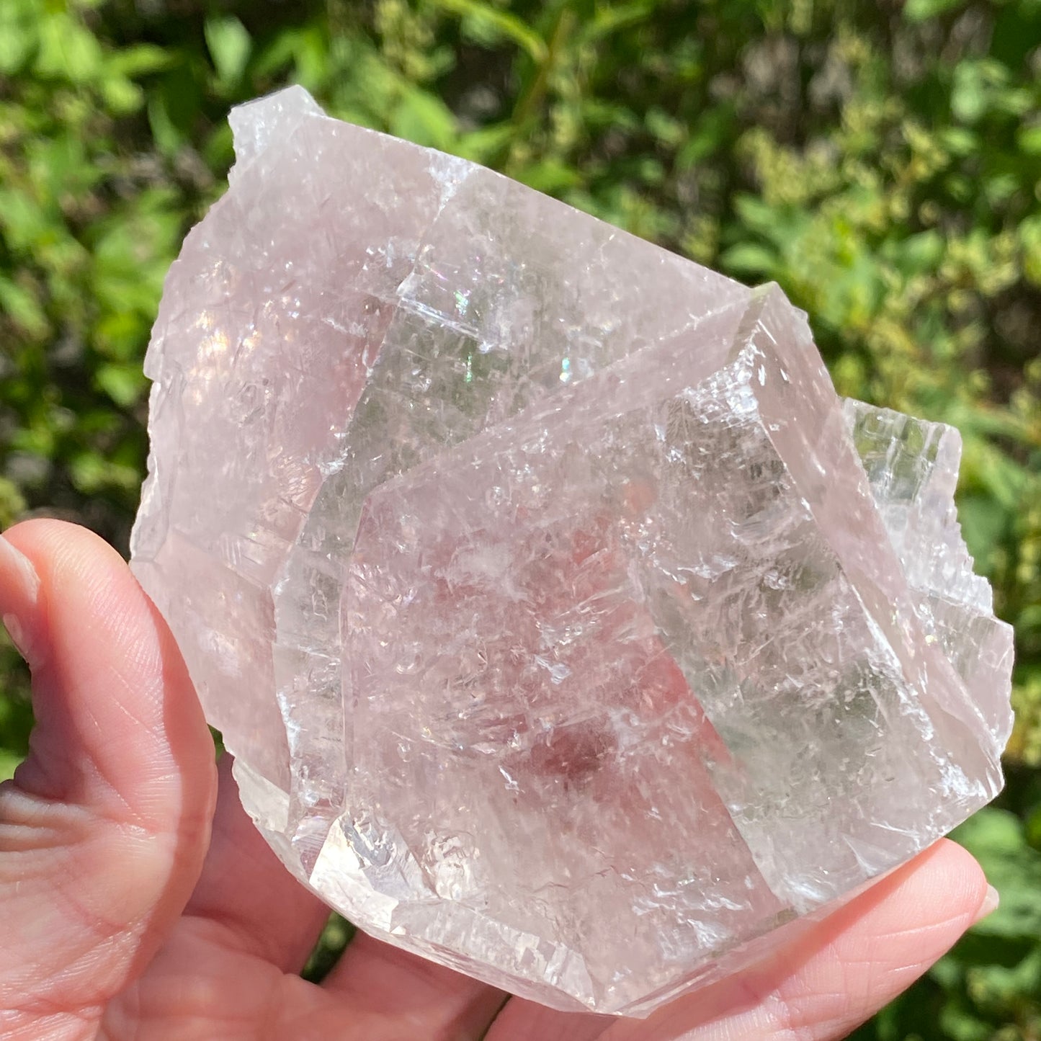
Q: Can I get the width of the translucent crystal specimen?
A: About 92 mm.
